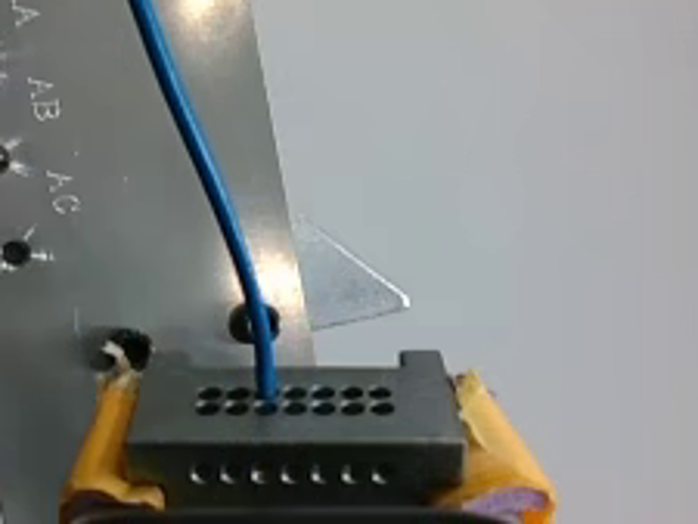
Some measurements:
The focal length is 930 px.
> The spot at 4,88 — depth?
approximately 19.3 centimetres
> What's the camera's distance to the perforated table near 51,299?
approximately 19.6 centimetres
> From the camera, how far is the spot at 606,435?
approximately 28.4 centimetres
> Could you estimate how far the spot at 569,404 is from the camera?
approximately 27.8 centimetres
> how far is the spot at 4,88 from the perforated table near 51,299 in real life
approximately 4.5 centimetres
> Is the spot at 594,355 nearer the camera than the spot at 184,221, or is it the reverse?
the spot at 184,221
